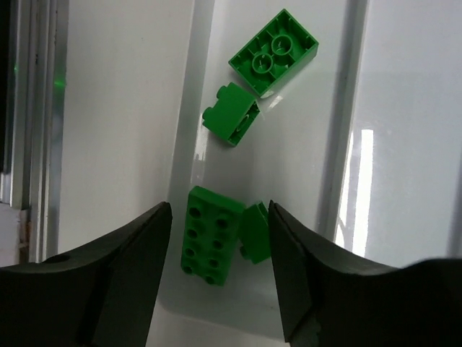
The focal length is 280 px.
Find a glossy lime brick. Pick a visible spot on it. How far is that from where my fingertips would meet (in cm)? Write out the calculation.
Where the fingertips would meet: pixel (219, 209), depth: about 14.9 cm
Glossy lime brick: pixel (278, 52), depth: about 18.1 cm
Forward = object depth - fingertip depth = 18.1 - 14.9 = 3.2 cm
Right of the fingertips: about 3.7 cm
Down from the fingertips: about -9.7 cm
Distance = sqrt(forward^2 + right^2 + down^2) = sqrt(3.2^2 + 3.7^2 + (-9.7)^2) = 10.9 cm
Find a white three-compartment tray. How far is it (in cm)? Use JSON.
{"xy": [355, 146], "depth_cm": 18.5}
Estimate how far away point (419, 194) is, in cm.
17.7
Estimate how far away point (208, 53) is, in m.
0.206
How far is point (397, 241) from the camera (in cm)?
18.0
